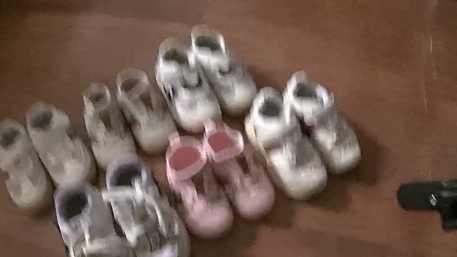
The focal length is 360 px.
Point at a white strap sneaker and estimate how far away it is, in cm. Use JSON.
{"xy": [312, 103], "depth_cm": 49.6}
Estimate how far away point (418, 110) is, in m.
0.579
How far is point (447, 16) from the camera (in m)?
0.709
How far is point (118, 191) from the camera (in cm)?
43.5
